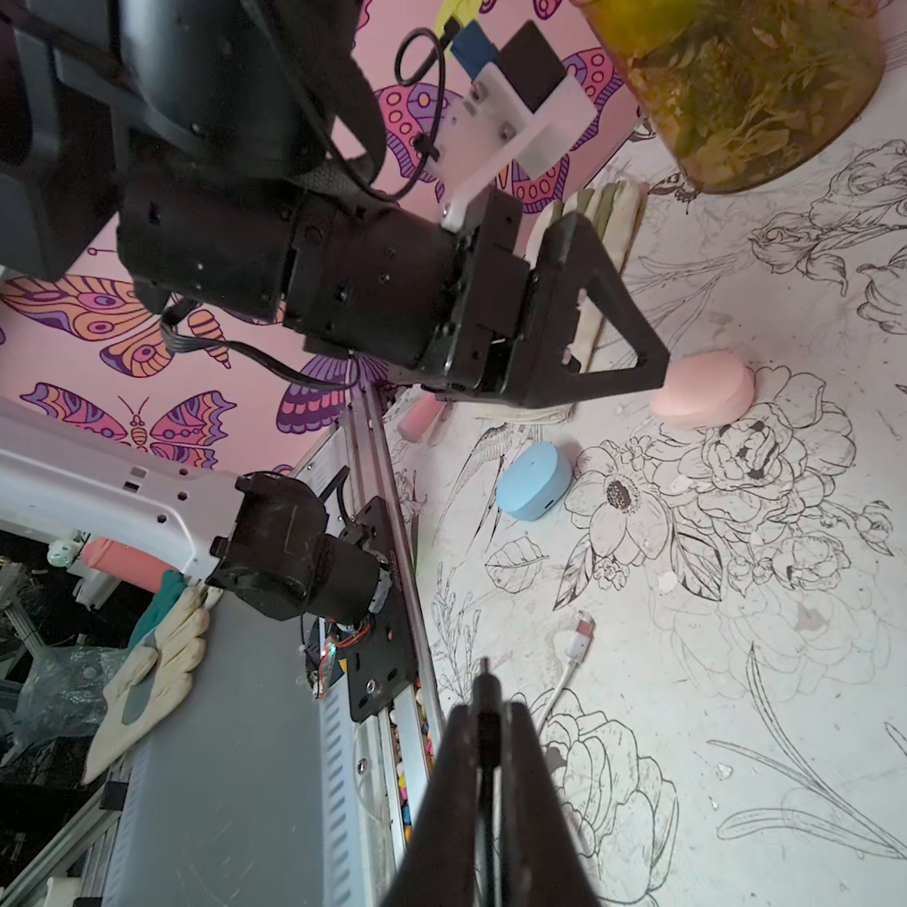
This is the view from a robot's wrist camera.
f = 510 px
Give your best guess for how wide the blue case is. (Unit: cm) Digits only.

5.6

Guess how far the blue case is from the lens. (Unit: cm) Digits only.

36.5

